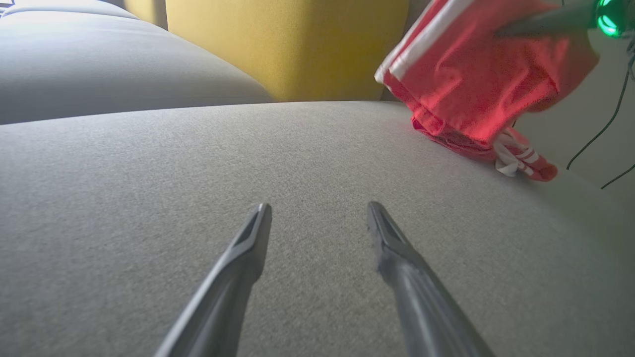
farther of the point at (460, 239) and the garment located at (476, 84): garment located at (476, 84)
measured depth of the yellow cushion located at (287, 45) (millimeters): 538
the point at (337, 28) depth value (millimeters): 502
